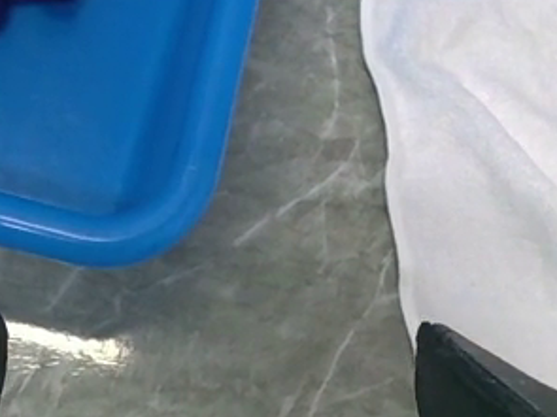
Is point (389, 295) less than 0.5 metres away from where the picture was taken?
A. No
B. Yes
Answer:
B
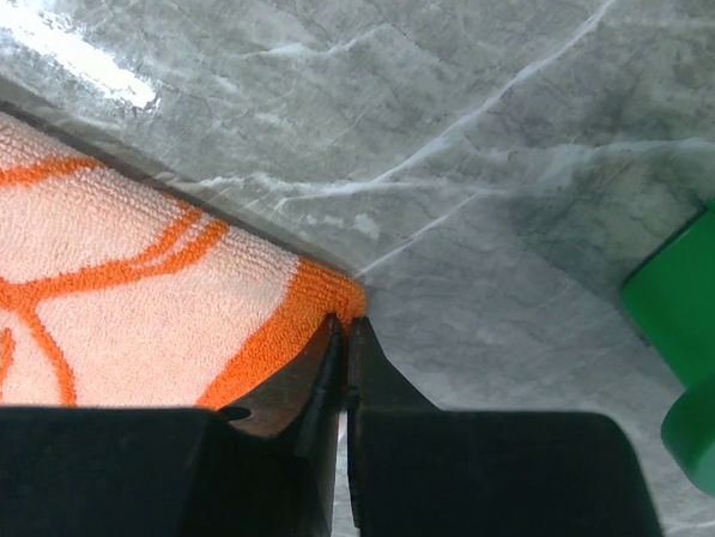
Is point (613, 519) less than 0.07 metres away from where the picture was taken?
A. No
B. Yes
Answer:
B
